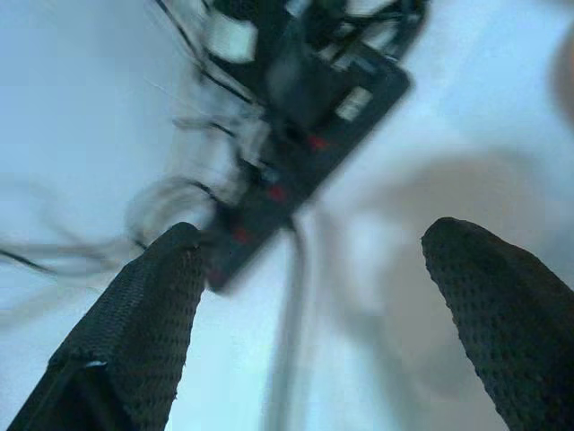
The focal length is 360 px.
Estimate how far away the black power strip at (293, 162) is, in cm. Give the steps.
Real size ≈ 22.0 cm
Edges: (212, 252), (387, 59)
Size in the image = √((387 − 212)² + (252 − 59)²) = 261 px
Distance from the camera = focal length × real size ÷ size in the image = 360 × 22.0 ÷ 261 = 30.3 cm
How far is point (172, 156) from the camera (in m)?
0.47
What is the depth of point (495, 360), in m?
0.07
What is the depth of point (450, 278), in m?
0.09
